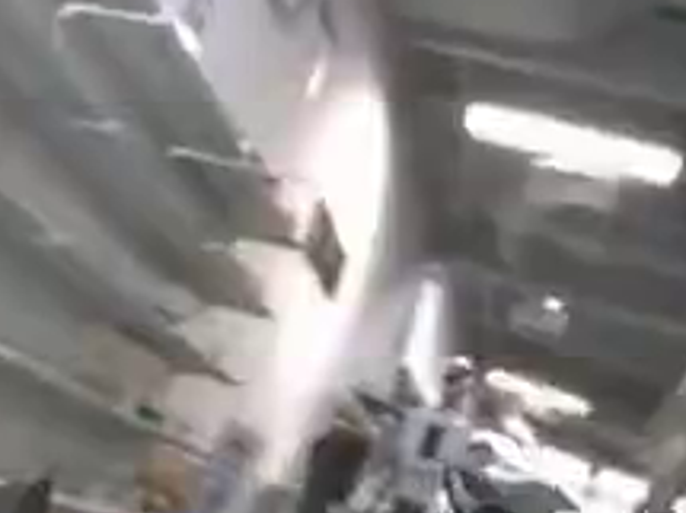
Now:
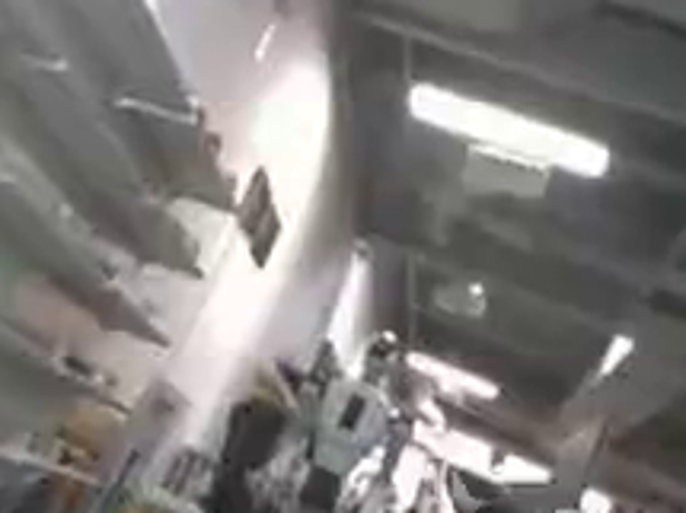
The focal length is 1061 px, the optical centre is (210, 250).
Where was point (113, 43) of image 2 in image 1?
[161, 96]
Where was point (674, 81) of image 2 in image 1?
out of view
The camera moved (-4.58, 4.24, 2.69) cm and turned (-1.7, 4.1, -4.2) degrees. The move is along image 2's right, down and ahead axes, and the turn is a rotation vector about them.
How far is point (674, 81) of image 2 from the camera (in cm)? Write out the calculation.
In image 1: out of view, so can't triangulate
Estimated depth ≈ 534.6 cm
